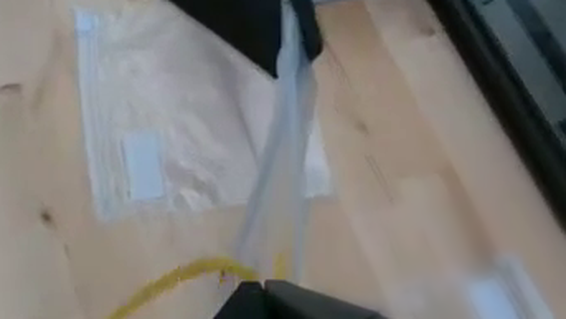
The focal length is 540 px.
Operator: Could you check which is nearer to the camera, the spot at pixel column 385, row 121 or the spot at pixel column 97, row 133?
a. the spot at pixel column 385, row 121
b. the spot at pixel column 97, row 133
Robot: b
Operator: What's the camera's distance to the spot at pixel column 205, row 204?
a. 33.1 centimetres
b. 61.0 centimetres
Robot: a
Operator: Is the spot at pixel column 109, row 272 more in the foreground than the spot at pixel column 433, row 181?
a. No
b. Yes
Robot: b
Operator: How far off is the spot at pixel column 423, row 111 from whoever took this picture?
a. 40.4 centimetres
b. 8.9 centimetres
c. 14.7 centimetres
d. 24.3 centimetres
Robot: a
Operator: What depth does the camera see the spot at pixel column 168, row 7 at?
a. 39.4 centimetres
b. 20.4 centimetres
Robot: a
